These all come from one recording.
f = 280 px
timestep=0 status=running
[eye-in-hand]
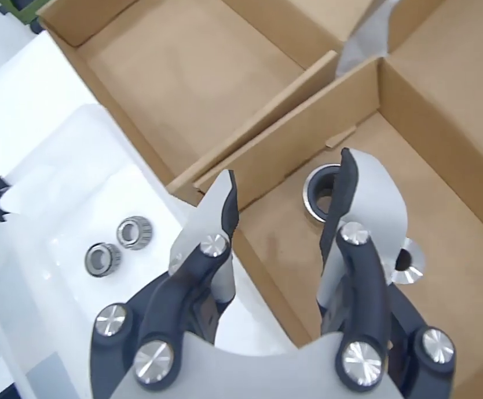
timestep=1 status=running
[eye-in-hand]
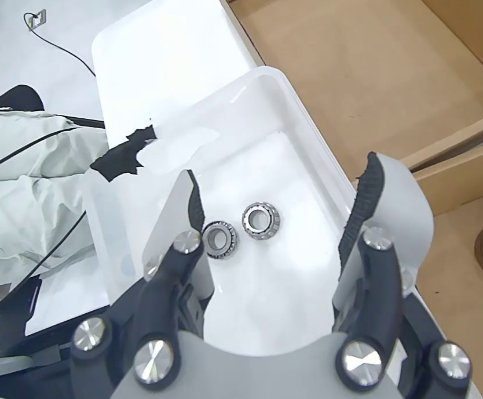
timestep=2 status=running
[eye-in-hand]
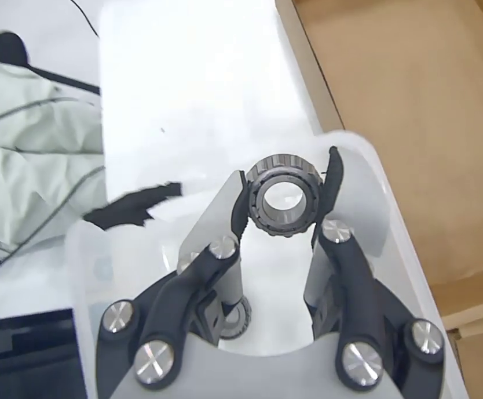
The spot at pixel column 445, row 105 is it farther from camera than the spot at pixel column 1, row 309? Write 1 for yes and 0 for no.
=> 0
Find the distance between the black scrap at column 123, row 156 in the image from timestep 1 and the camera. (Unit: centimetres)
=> 24.4
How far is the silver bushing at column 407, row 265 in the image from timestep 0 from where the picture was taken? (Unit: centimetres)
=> 21.0
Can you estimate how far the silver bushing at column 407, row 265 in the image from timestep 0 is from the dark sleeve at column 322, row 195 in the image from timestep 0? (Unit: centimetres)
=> 8.8
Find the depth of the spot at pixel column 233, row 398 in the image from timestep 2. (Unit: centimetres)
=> 5.7
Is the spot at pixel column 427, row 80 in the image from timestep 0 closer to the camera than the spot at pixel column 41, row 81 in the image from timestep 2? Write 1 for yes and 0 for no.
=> 1
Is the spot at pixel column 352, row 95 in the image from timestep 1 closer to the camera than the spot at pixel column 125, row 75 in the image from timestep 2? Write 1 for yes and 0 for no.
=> 1
